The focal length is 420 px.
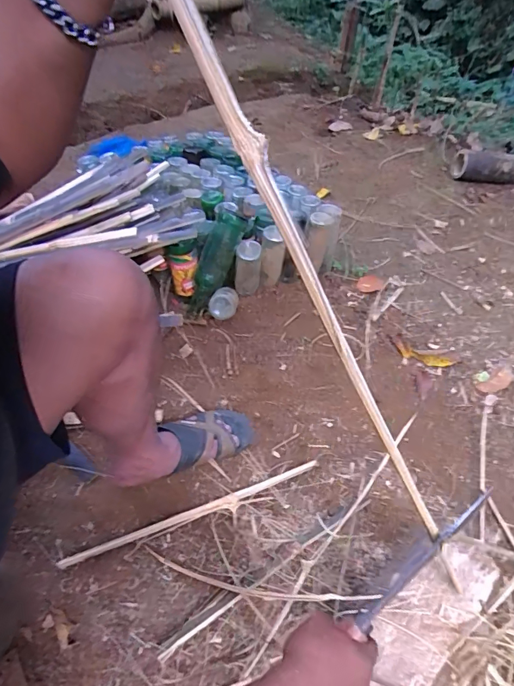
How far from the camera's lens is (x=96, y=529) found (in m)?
0.749

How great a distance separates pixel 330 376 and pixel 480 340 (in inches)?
16.20

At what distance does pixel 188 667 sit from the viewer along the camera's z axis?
62.5cm

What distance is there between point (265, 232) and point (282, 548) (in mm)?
683

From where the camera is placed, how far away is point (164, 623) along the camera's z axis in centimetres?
66.4

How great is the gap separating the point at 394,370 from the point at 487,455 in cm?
25.0

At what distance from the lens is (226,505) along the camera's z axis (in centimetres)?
76.8

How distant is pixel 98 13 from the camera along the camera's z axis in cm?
30.7

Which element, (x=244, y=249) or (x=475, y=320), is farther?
(x=475, y=320)

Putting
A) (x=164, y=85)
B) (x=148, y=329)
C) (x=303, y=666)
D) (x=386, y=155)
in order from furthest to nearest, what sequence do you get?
(x=164, y=85), (x=386, y=155), (x=148, y=329), (x=303, y=666)

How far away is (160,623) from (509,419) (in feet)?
2.566

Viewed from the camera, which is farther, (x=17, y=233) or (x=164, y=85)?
(x=164, y=85)

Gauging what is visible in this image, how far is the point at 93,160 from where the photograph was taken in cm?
121.1

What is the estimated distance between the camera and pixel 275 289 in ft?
3.625

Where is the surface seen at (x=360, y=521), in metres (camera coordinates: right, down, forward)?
(0.187, 0.322, 0.764)

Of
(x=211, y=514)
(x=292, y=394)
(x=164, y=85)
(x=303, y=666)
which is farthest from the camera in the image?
(x=164, y=85)

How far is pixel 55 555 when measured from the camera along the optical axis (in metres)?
0.715

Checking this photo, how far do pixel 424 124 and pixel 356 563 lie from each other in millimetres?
2354

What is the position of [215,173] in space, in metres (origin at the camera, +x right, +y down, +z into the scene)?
(-0.117, -0.476, 1.187)

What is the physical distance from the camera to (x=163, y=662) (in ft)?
2.063

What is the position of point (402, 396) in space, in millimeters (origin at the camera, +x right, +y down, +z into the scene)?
(317, 117, 920)

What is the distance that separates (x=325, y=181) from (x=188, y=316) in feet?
2.962

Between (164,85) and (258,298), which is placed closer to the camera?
(258,298)
